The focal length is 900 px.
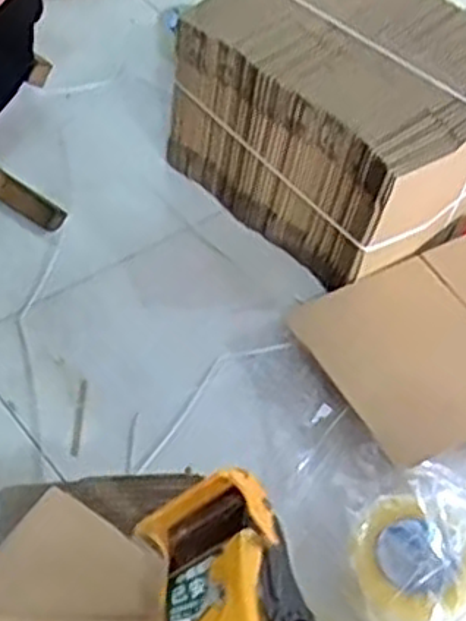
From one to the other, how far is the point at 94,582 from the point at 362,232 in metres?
0.625

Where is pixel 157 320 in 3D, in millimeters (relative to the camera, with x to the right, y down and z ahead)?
(-94, 12, 1120)

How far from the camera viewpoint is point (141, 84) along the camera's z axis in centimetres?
140.0

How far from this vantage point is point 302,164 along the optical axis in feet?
3.529

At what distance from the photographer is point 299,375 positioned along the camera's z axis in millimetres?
1039

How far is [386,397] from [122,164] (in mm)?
521

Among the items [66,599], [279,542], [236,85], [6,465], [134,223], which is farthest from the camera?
[134,223]

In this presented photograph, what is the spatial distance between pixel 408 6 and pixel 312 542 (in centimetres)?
67.0

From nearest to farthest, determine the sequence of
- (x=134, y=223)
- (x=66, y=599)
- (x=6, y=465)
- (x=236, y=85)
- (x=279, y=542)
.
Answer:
(x=279, y=542) < (x=66, y=599) < (x=6, y=465) < (x=236, y=85) < (x=134, y=223)

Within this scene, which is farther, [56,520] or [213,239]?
[213,239]

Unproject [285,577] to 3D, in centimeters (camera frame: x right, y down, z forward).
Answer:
(2.7, 14.1, 46.7)

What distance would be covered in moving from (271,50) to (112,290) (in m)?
0.346

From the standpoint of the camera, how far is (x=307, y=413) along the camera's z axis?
1005 mm

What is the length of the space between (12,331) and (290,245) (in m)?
0.369

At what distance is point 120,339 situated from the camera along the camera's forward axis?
1.085 metres

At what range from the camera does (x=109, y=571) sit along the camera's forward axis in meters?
0.549

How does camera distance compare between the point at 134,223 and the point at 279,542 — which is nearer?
the point at 279,542

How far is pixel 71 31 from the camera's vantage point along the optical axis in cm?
146.1

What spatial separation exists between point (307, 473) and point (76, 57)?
0.804 meters

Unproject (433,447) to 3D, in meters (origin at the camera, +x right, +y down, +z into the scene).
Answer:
(0.218, 0.150, 0.976)

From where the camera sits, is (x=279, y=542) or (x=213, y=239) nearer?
(x=279, y=542)

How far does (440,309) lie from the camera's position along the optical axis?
41.03 inches

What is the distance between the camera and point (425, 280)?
106.0 centimetres
